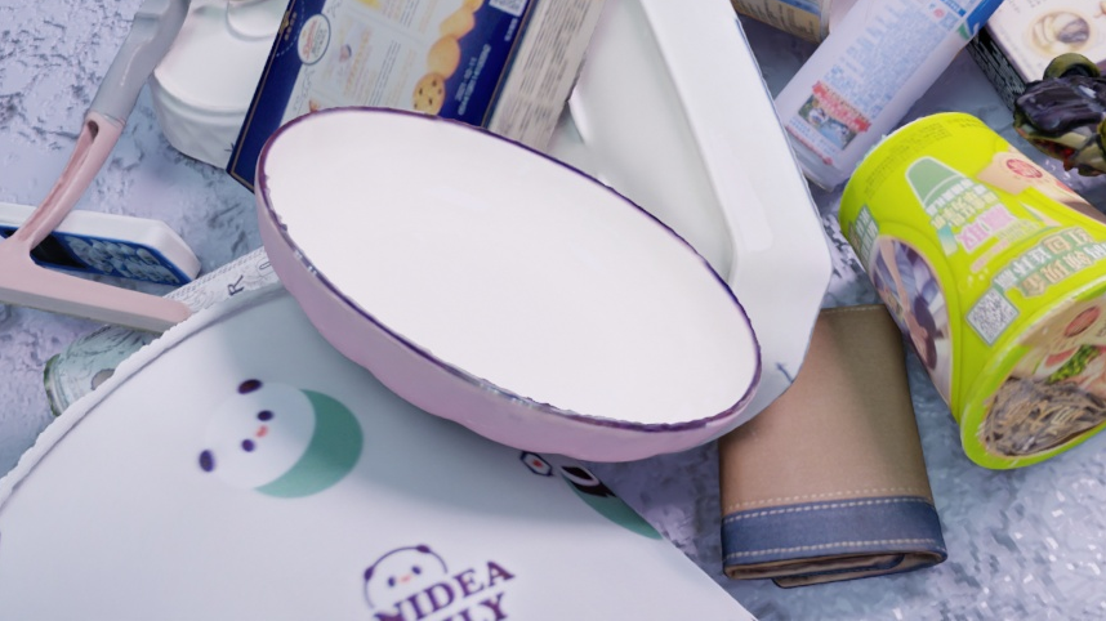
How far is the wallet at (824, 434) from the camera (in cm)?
50.8
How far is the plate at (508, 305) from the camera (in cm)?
42.7
